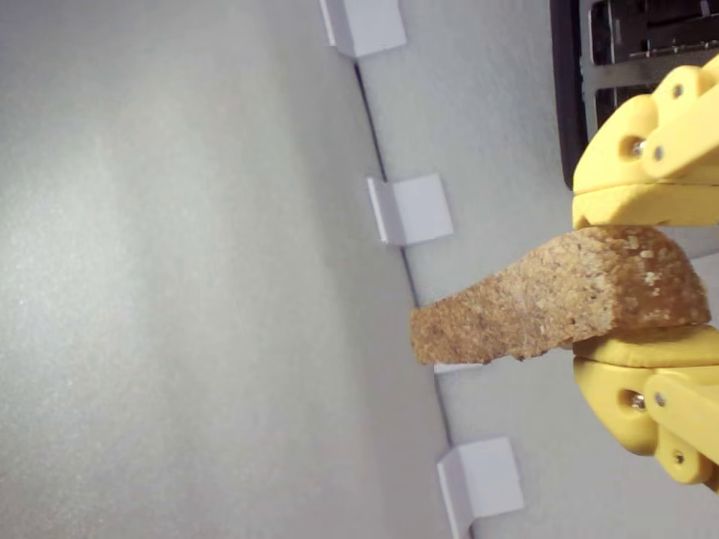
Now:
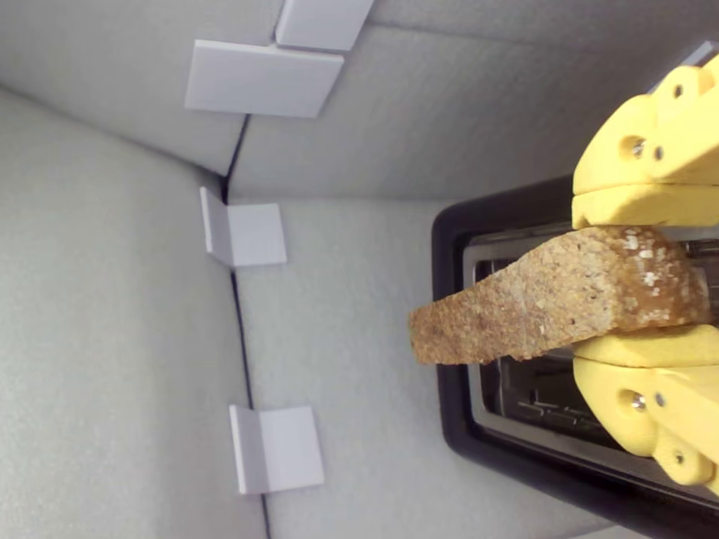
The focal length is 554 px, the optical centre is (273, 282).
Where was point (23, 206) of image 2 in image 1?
[183, 32]
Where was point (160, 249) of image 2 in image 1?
[291, 52]
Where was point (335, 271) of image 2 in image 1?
[455, 45]
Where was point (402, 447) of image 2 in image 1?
[524, 200]
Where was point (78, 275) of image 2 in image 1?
[234, 83]
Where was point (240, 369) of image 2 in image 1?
[372, 150]
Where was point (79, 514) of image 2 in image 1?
[270, 253]
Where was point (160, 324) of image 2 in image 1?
[301, 117]
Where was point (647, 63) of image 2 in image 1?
out of view
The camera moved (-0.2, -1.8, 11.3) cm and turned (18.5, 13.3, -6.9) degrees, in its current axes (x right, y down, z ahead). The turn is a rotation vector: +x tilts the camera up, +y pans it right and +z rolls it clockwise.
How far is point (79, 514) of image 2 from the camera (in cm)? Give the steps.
In image 1: (270, 253)
Lens distortion: small
Without the rotation = (270, 253) rotated by (-18.5, -13.3, 6.9) degrees = (128, 430)
Parallax in y = 430 - 514 = -84 px
Pixels from centre = 430 - 282 = 148 px
Depth = (focal length * move down - pixels from centre * move ahead) / parallax = (554 * (-1.8) - 148 * 11.3) / (-84) = (-997.2 - 1672.4) / (-84) = -2669.6 / (-84) = 31.8 cm
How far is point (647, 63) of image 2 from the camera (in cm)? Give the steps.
In image 1: out of view, so can't triangulate
Depth: about 51.5 cm
